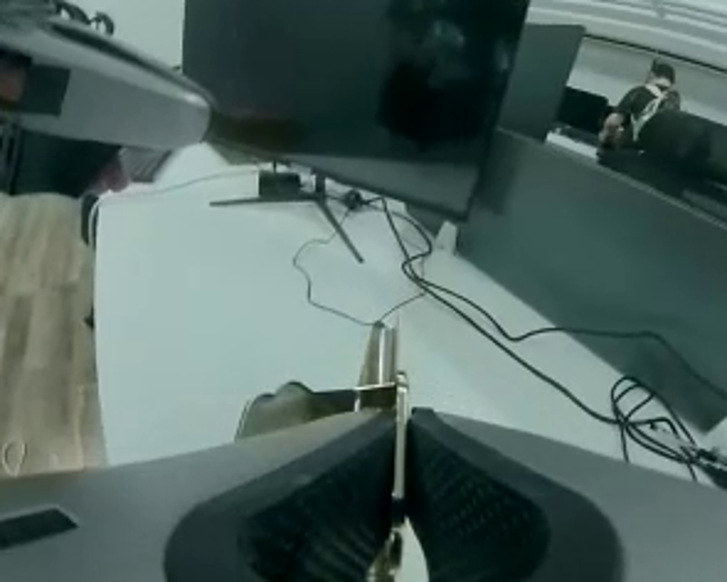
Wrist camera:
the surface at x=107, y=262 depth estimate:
20 inches
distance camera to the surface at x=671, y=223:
14 inches
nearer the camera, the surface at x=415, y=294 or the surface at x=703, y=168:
the surface at x=415, y=294
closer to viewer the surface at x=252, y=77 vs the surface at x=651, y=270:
the surface at x=651, y=270
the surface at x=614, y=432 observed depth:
15 inches
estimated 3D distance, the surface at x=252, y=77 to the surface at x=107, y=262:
15 inches
